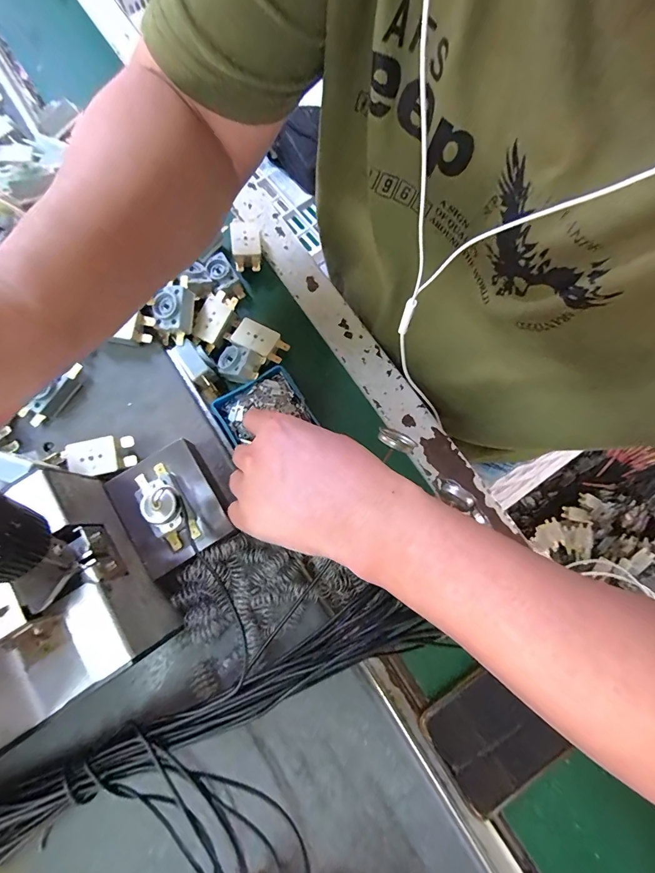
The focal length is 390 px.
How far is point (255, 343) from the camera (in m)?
0.34
